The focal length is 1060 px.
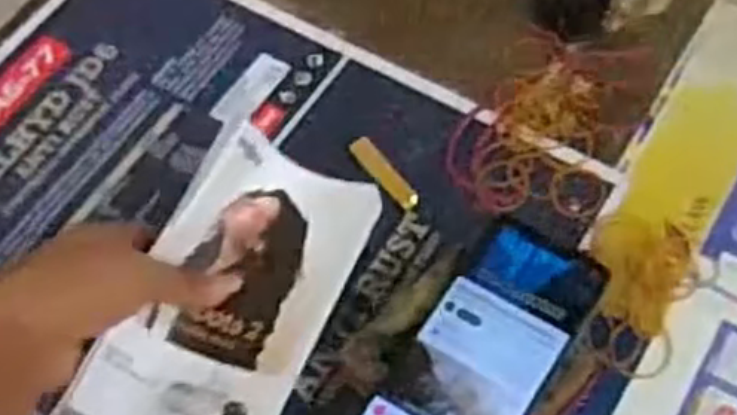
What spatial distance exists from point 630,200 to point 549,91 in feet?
0.312

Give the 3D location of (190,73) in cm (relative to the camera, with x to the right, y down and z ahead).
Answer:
(-12.1, -9.2, 72.7)

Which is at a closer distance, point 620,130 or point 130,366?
point 130,366

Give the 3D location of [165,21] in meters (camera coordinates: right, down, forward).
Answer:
(-0.144, -0.132, 0.753)

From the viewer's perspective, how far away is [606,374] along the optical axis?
0.590 metres

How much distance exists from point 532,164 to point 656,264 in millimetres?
99

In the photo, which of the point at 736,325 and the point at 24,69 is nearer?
the point at 736,325

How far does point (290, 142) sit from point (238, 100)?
0.046 m

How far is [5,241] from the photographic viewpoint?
661 mm

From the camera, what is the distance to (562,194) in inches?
25.77

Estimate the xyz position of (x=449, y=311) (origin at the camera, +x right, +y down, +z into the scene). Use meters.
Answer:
(0.043, 0.055, 0.563)

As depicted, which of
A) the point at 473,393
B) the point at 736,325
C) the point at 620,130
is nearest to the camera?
the point at 473,393

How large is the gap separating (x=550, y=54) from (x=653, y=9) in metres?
0.080

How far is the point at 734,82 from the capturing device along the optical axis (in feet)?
2.272

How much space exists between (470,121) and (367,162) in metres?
0.074

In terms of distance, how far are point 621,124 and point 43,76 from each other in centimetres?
39.1

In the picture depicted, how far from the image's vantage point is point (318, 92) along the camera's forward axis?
0.707 meters

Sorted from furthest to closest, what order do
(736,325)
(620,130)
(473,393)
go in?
1. (620,130)
2. (736,325)
3. (473,393)

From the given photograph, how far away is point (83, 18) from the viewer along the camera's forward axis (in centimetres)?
76.0

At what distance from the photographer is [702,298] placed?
61.6 cm

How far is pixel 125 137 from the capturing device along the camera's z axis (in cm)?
70.2

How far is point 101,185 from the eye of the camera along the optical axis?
68.4 centimetres
